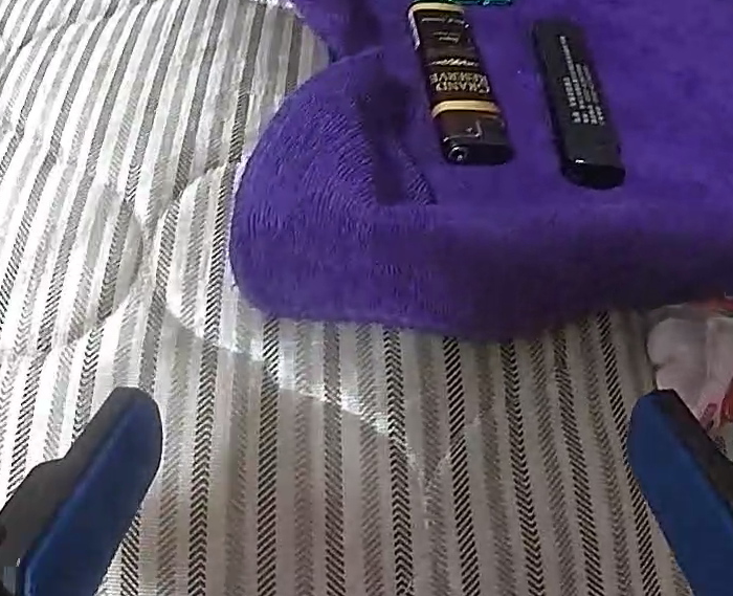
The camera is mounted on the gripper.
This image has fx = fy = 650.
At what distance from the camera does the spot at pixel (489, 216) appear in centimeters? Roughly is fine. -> around 15 cm
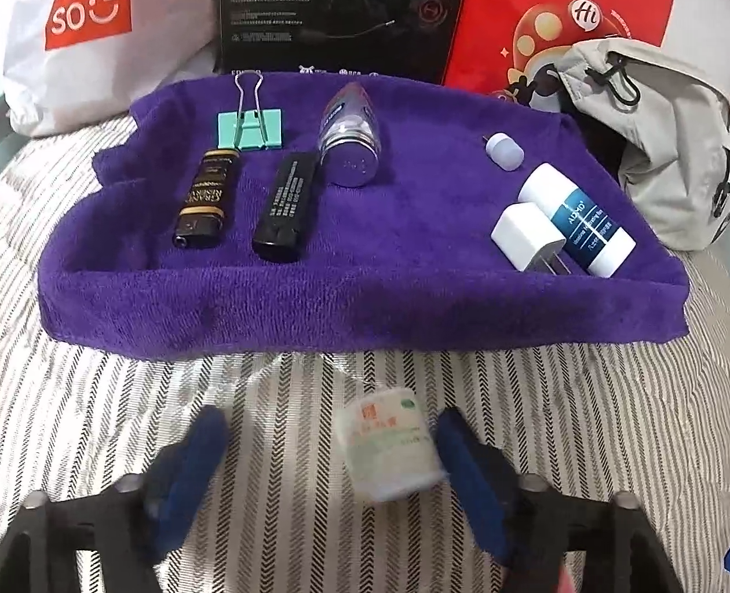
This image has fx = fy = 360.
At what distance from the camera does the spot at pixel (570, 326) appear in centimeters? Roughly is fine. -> around 15 cm
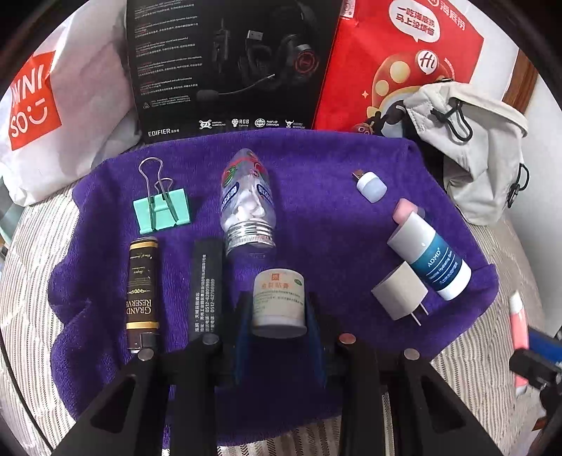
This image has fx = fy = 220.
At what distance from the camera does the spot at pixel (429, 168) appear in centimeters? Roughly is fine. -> around 24 cm
